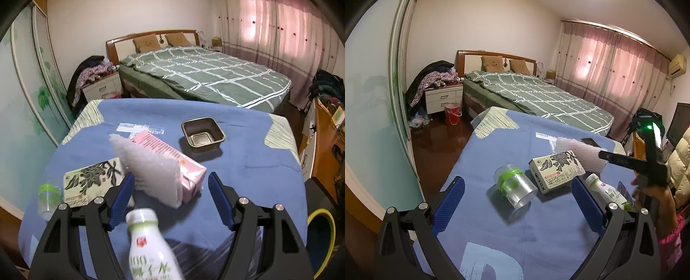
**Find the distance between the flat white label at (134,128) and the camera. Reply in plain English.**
Estimated at 30.4 cm.

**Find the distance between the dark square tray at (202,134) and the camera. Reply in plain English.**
Estimated at 26.6 cm.

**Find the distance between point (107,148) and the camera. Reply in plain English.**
Estimated at 26.9 cm.

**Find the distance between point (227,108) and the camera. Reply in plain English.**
Estimated at 29.4 cm.

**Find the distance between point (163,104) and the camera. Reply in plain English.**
Estimated at 32.8 cm.

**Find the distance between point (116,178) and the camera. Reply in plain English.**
Estimated at 17.0 cm.

